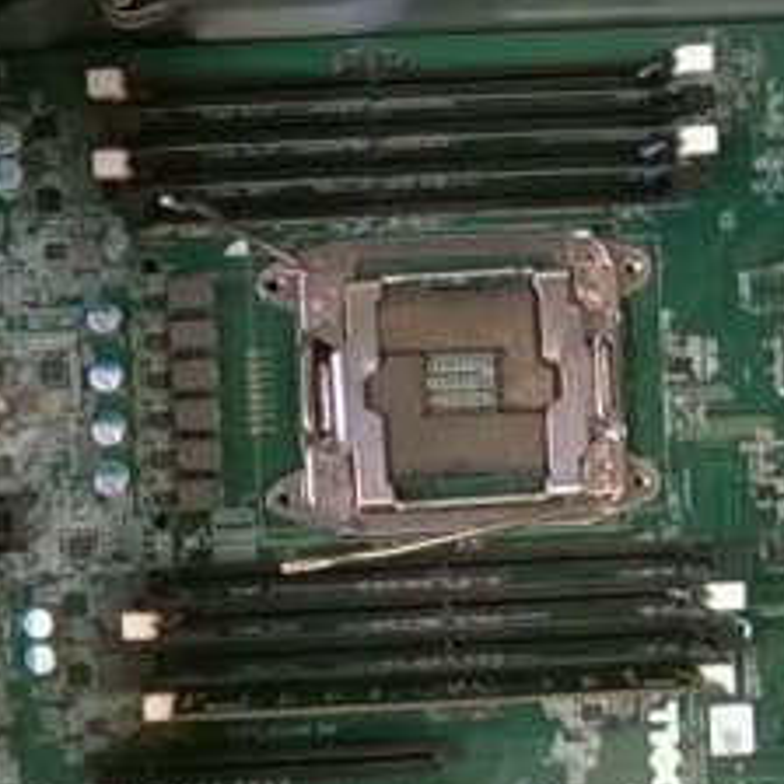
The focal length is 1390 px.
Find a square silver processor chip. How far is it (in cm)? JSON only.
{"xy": [463, 355], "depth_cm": 35.4}
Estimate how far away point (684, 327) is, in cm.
35.7
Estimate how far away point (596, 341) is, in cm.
35.3
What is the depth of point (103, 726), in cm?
35.8
